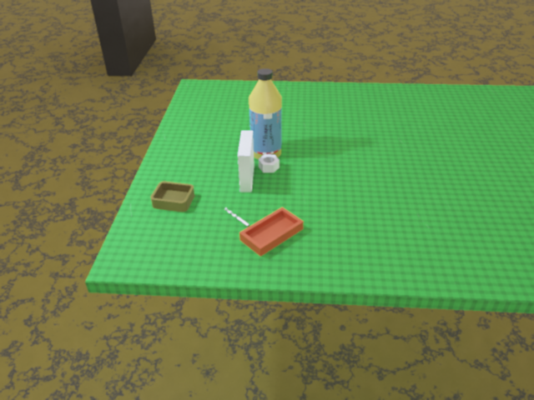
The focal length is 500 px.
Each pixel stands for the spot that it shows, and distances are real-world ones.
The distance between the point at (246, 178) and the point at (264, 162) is 8.7 cm.
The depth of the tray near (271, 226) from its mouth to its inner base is 1.2 cm.
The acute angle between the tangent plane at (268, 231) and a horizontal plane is 0°.
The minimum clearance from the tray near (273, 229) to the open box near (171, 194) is 13.7 cm.
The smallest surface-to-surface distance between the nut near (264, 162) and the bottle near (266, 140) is 0.7 cm.
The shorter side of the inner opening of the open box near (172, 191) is 5.1 cm.
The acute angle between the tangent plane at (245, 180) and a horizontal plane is 90°.
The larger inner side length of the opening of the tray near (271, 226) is 9.2 cm.
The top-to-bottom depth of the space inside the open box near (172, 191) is 1.8 cm.
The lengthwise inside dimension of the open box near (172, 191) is 6.3 cm.
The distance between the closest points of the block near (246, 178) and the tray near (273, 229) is 9.4 cm.
